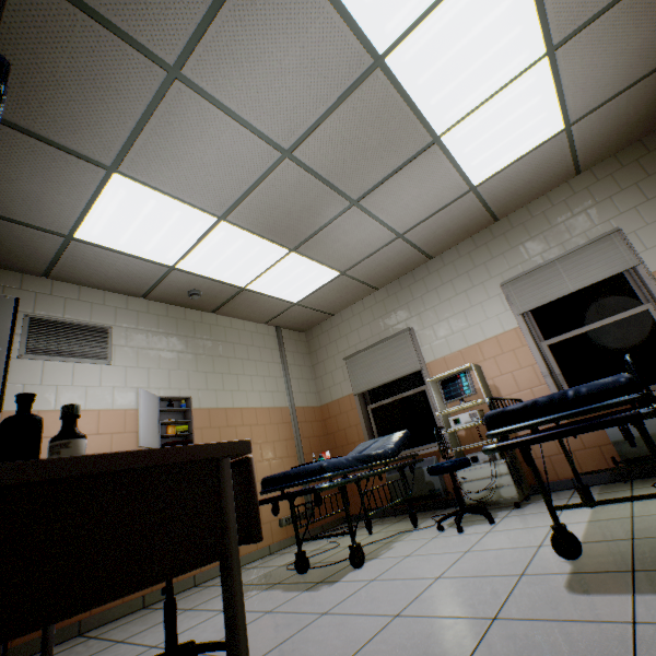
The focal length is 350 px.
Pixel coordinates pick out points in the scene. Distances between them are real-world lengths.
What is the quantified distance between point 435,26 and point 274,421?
16.0ft

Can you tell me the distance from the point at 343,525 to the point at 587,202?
5427 mm

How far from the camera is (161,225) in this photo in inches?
138

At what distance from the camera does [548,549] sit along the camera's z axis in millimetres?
2145

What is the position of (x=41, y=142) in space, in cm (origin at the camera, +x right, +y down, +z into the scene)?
(-205, -133, 253)

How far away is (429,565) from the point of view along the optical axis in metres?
2.42

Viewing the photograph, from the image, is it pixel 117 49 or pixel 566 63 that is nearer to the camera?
pixel 117 49

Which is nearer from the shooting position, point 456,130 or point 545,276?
point 456,130

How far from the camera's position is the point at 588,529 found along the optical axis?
2312mm

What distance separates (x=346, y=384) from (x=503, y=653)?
4717 millimetres

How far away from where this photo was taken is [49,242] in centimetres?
339

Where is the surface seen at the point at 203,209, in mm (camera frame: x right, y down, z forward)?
(-1211, -1163, 3429)

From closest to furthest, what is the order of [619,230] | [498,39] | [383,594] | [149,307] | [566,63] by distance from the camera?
[383,594] < [498,39] < [566,63] < [619,230] < [149,307]

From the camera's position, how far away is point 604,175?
3981 millimetres

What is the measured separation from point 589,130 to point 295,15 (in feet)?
10.6

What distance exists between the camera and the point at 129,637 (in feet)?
8.32

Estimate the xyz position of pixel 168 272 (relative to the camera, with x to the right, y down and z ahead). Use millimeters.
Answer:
(-1901, -664, 4222)

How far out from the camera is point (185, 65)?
7.41 feet

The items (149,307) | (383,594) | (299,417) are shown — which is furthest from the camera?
(299,417)

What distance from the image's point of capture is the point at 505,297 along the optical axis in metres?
4.47

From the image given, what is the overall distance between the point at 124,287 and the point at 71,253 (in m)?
0.75

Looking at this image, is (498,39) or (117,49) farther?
(498,39)

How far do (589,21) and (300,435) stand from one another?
5555 millimetres
